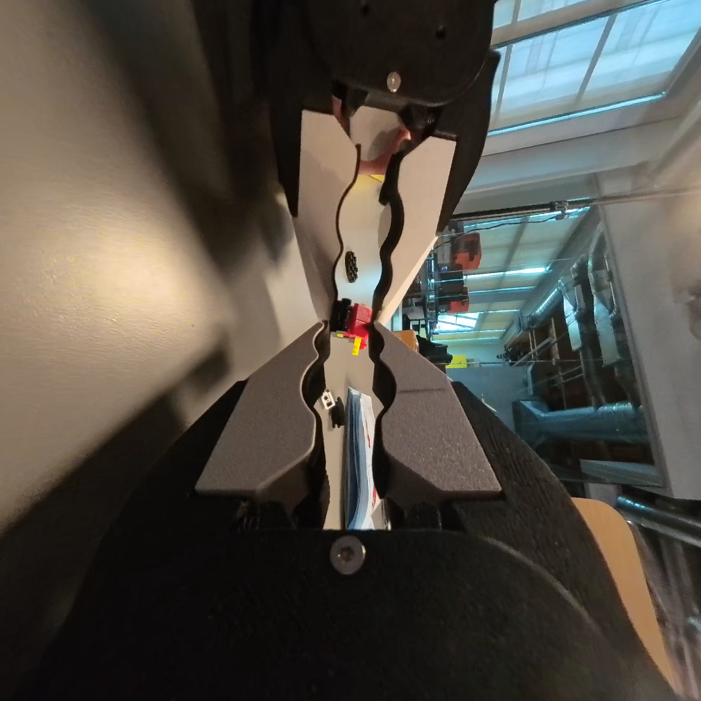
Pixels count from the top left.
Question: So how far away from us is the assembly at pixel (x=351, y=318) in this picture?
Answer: roughly 15.0 cm

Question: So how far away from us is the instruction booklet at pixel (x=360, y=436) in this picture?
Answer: roughly 27.3 cm

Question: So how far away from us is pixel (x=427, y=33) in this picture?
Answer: roughly 11.1 cm

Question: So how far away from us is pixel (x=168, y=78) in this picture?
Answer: roughly 10.0 cm

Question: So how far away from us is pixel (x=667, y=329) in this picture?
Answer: roughly 237.4 cm

